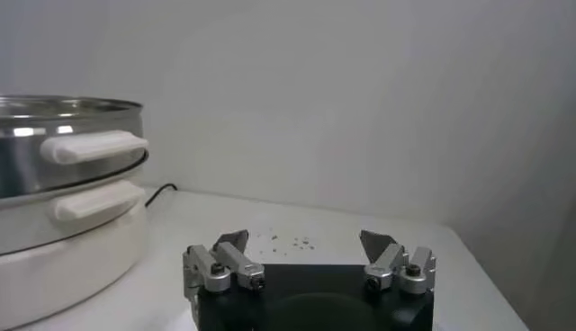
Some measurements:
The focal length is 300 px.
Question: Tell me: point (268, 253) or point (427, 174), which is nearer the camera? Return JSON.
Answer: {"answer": "point (268, 253)"}

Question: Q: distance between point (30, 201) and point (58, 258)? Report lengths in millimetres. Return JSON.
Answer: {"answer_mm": 69}

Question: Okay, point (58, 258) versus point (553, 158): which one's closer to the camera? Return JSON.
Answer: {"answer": "point (58, 258)"}

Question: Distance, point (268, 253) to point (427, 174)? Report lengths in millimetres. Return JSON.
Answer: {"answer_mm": 359}

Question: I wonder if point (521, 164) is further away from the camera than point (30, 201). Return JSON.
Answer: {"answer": true}

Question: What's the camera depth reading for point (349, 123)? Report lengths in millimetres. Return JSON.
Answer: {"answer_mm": 607}

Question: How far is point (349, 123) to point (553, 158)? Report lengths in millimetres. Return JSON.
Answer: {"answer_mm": 382}

